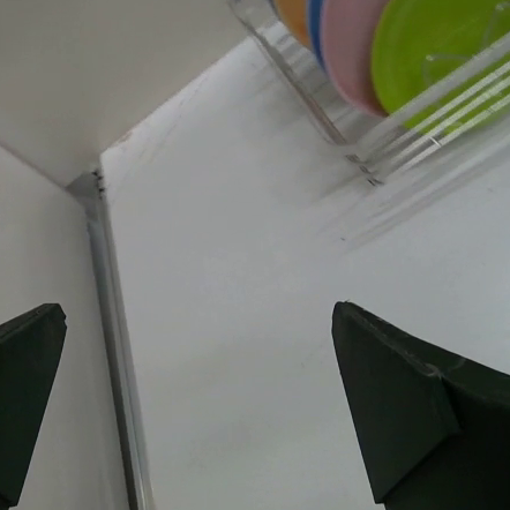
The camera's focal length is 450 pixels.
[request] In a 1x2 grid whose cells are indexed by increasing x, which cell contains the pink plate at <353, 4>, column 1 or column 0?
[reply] column 1
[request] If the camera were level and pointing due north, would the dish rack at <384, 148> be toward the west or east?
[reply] east
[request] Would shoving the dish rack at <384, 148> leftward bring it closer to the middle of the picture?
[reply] yes
